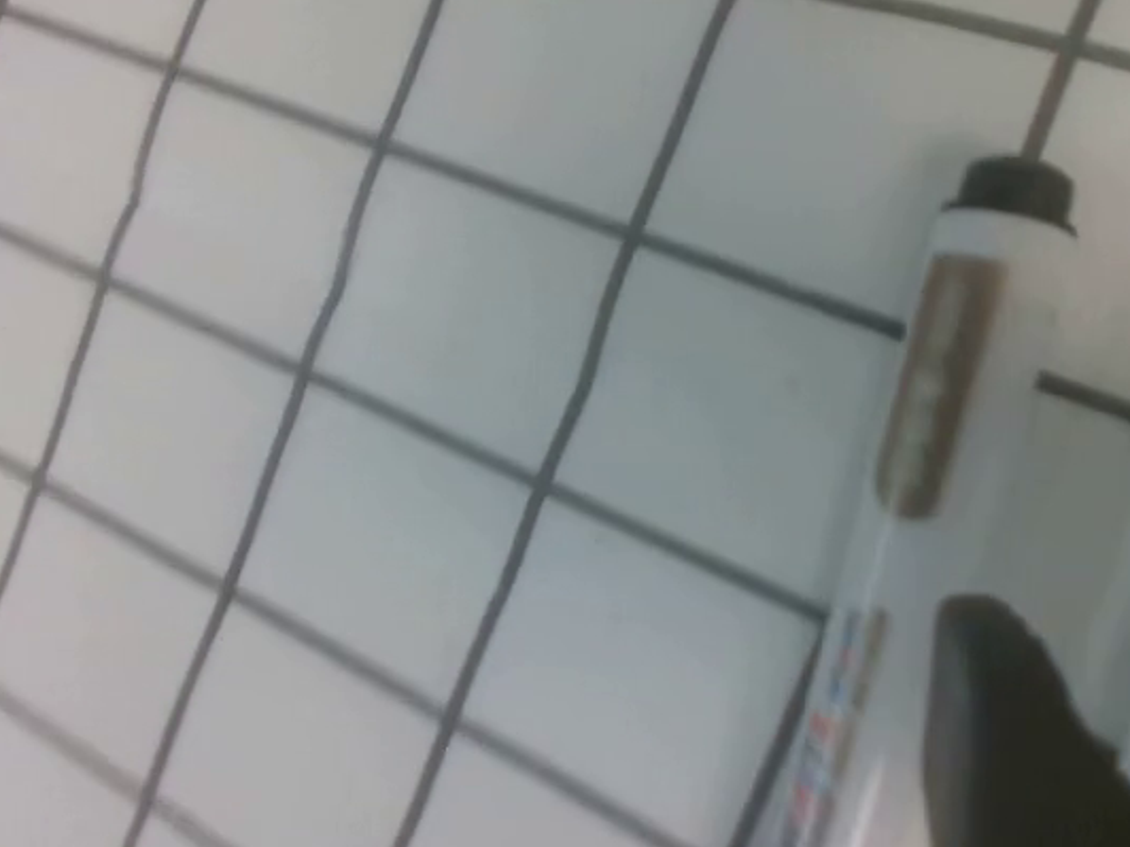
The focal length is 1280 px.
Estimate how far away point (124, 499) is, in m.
0.227
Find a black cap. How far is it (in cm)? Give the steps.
Position in the image: (1018, 185)
Opposite edges: (962, 178), (1071, 199)
Apparent size = √((1071 - 962)² + (199 - 178)²) = 111 px
Actual size ≈ 1.3 cm
Distance from the camera = focal length · actual size / apparent size = 1280 · 1.3 / 111 = 15.0 cm
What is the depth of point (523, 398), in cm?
19.4
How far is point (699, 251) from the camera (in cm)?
18.3
